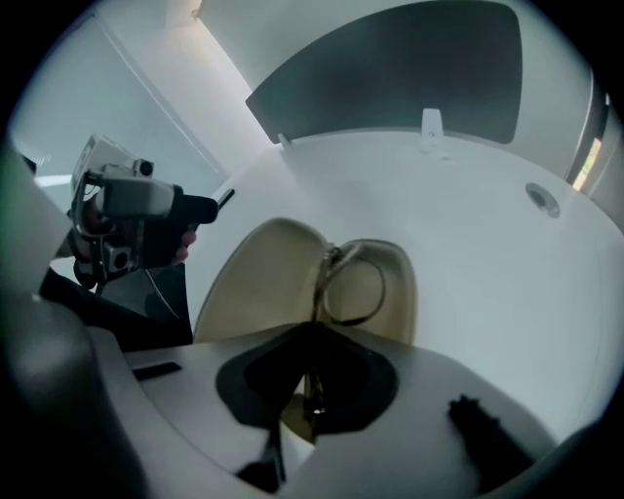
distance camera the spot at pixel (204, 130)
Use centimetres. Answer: 53.6
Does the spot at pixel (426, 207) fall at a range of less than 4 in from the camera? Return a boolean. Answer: False
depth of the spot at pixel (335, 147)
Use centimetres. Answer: 32.0
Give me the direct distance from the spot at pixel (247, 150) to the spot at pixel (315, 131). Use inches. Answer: 21.4
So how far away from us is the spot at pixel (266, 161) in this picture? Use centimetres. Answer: 51.9
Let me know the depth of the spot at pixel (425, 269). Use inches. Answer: 4.6
